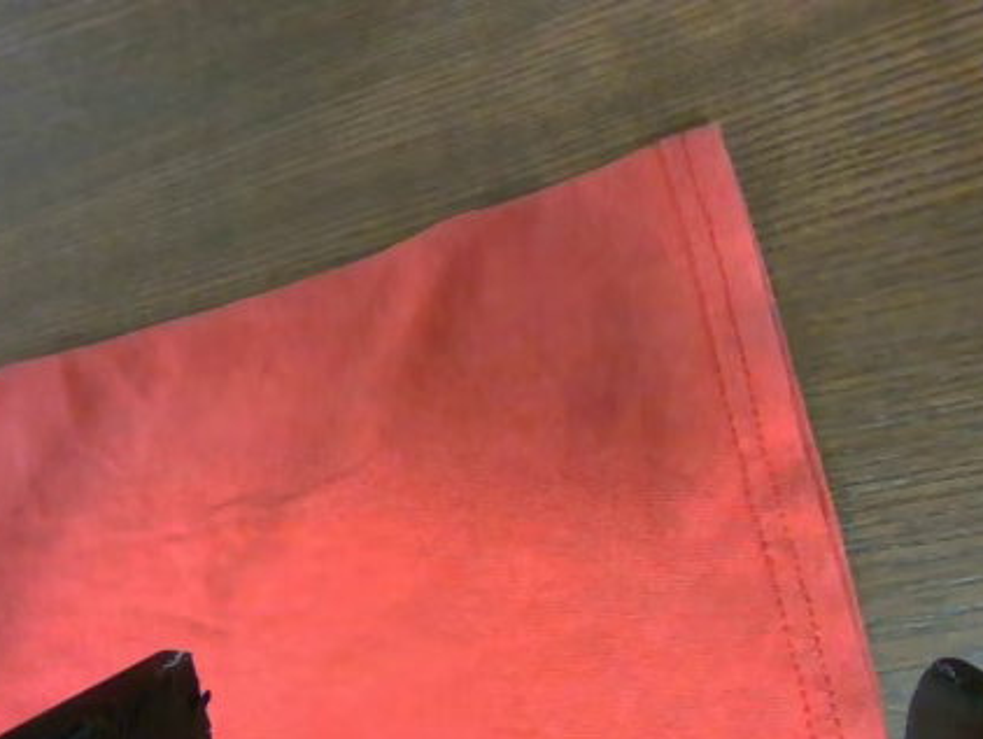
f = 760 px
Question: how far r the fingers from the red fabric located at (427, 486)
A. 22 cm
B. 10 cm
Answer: B.

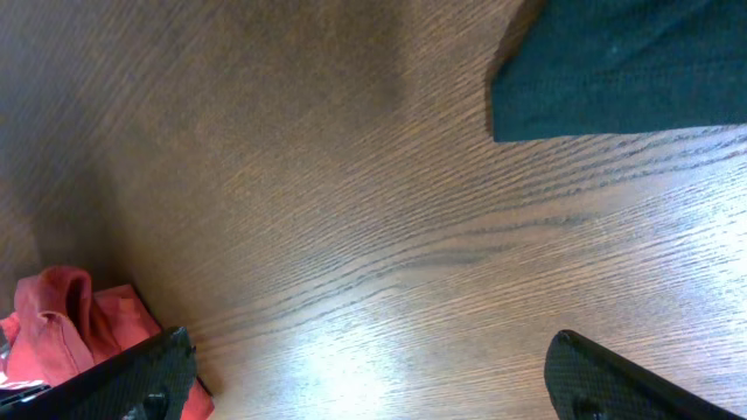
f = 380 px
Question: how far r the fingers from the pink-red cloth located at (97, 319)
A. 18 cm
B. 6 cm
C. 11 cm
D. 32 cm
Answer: D.

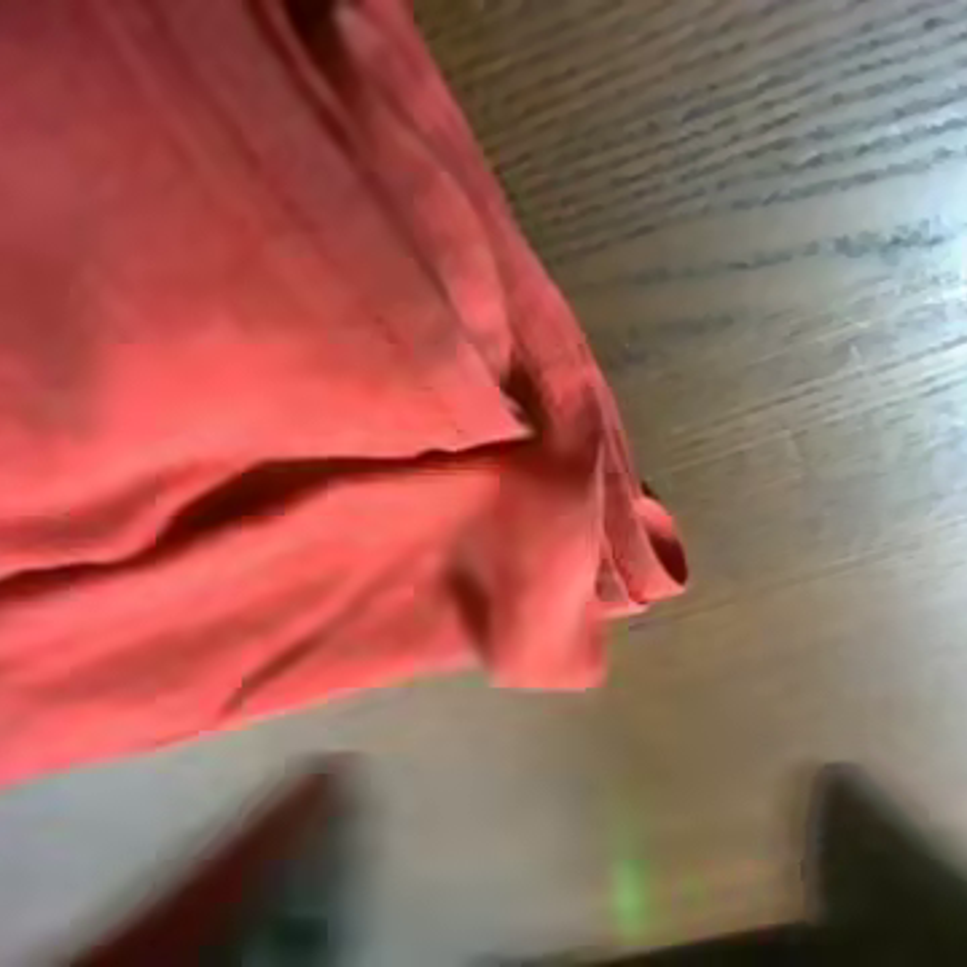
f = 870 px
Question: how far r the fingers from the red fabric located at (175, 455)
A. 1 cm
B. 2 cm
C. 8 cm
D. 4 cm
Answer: C.

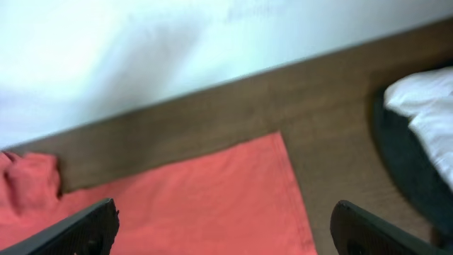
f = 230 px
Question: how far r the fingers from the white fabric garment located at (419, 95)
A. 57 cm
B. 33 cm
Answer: B.

